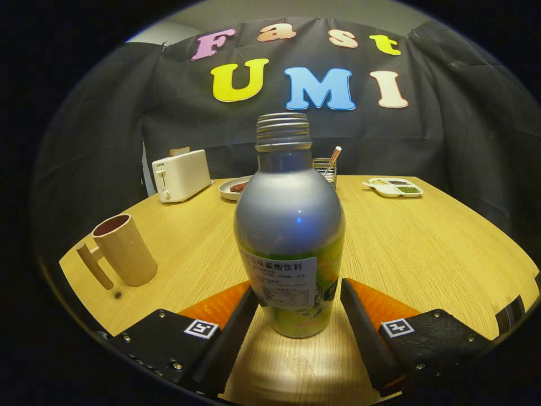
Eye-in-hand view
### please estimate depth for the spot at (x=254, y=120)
I'd estimate 31.6 in.

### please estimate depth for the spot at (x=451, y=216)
I'd estimate 9.9 in.

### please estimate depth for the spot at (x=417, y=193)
I'd estimate 14.6 in.

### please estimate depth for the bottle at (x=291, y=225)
I'd estimate 3.2 in.

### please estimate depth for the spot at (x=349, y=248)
I'd estimate 9.6 in.

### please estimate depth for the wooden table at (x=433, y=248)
I'd estimate 7.5 in.

